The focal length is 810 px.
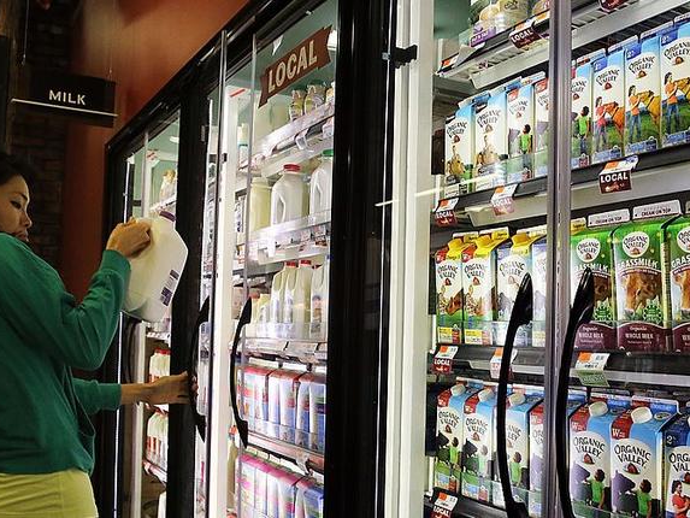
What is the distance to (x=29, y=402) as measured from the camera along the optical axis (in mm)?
2130

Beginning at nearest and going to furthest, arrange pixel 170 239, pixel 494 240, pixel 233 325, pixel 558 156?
pixel 558 156 → pixel 494 240 → pixel 170 239 → pixel 233 325

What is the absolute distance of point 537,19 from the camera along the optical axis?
69.1 inches

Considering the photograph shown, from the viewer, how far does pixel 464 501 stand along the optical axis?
2.06 meters

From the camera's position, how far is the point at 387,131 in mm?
2236

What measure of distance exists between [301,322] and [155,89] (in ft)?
6.88

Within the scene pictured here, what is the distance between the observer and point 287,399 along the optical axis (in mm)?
2993

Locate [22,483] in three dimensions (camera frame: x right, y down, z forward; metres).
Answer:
(-0.84, 0.59, 2.13)

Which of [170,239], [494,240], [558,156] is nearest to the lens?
[558,156]

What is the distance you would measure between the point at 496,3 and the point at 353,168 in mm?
576

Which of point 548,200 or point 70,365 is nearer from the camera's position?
point 548,200

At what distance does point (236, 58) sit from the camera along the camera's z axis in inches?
121

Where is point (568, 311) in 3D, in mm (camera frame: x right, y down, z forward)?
(450, 105, 1614)

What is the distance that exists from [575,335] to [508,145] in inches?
25.8

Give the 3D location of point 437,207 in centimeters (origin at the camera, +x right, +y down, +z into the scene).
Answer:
(25, -14, 214)

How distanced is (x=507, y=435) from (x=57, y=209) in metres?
6.26

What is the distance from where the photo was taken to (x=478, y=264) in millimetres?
2070

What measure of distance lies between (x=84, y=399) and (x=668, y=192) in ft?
6.22

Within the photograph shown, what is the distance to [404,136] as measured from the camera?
220 cm

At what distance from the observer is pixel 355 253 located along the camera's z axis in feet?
7.32

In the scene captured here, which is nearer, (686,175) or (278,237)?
(686,175)

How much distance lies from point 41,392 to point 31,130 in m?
5.67
